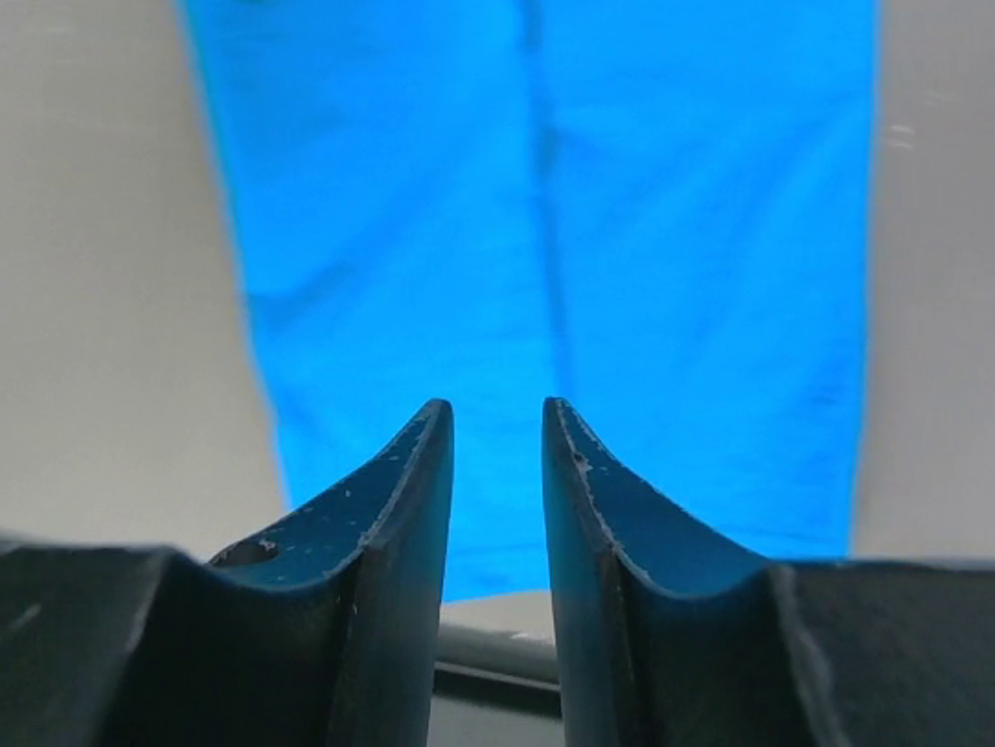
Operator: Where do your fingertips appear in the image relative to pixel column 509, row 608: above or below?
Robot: above
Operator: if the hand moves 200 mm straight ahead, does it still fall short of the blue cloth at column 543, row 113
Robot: nope
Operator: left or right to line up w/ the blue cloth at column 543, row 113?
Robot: right
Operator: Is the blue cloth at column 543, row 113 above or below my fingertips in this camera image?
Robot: above
